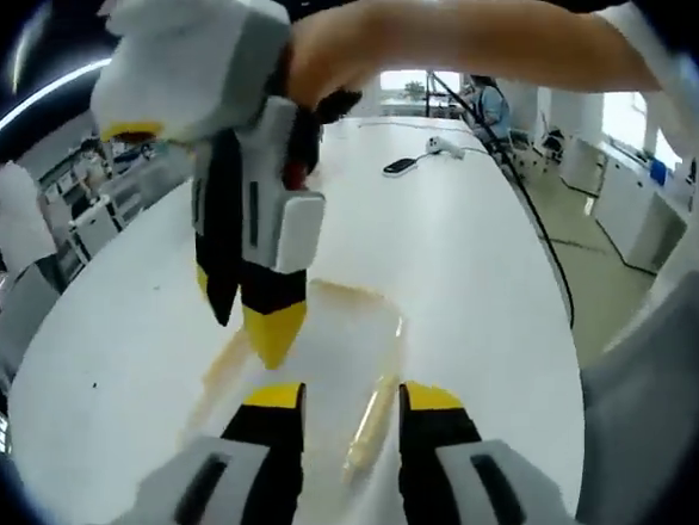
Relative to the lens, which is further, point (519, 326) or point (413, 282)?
point (413, 282)

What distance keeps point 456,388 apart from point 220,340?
25.2cm

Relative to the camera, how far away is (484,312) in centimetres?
24.1

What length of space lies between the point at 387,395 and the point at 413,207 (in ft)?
1.081

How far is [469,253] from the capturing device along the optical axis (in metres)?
0.316

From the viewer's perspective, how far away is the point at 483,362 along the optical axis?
0.197 m

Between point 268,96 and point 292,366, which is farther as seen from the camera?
point 292,366

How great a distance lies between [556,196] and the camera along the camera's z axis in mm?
2081

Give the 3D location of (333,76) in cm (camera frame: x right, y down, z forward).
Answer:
(-0.7, -7.7, 8.3)

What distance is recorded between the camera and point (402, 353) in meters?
0.220

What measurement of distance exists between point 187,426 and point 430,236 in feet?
1.276

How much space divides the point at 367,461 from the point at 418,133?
1.086 meters

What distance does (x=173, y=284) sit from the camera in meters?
0.344

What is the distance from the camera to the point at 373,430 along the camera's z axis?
0.550ft

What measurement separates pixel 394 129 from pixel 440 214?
81.0 centimetres

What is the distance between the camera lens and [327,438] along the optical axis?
6.53 inches

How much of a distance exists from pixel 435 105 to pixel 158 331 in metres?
2.962

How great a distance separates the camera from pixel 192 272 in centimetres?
36.2

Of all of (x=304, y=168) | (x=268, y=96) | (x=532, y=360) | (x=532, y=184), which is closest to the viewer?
(x=268, y=96)

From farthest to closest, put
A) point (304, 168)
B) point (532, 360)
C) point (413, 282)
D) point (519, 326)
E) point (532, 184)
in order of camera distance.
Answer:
1. point (532, 184)
2. point (413, 282)
3. point (519, 326)
4. point (532, 360)
5. point (304, 168)

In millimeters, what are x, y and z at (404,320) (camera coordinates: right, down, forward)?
(57, 59, 249)

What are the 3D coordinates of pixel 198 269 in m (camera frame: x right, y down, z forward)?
(-0.103, 0.004, 0.149)
